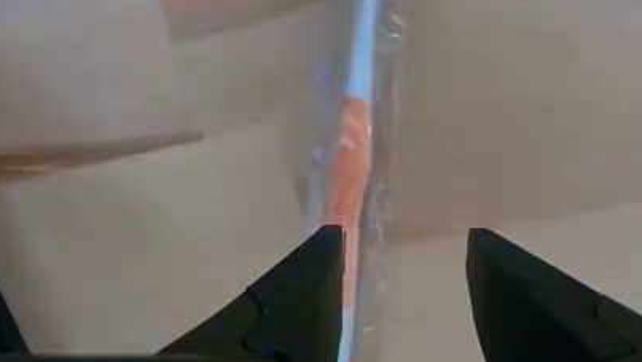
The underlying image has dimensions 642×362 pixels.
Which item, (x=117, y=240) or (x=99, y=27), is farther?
(x=117, y=240)

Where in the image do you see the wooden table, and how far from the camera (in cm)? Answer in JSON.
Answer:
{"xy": [638, 78], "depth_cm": 13.7}

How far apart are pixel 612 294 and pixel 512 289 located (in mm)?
111

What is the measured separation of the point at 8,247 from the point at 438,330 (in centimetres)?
14.2

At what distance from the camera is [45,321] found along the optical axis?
0.594 ft

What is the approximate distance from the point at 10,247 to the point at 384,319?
123 millimetres

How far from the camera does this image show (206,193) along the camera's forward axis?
15.9cm

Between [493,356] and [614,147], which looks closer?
[493,356]

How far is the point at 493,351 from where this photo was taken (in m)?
0.085

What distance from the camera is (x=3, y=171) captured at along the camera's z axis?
0.161 metres

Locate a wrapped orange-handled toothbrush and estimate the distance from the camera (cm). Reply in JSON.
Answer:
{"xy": [351, 110], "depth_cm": 14.7}

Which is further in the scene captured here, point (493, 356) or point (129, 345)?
point (129, 345)

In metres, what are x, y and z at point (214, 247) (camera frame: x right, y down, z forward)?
(-0.033, 0.021, 0.166)

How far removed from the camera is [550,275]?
0.254ft

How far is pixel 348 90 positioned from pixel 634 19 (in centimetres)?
8.0

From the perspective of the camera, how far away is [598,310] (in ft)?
0.217

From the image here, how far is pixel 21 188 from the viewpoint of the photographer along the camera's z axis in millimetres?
163

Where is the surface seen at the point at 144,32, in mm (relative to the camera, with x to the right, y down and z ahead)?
(-48, -41, 143)

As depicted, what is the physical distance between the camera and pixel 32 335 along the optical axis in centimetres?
18.4
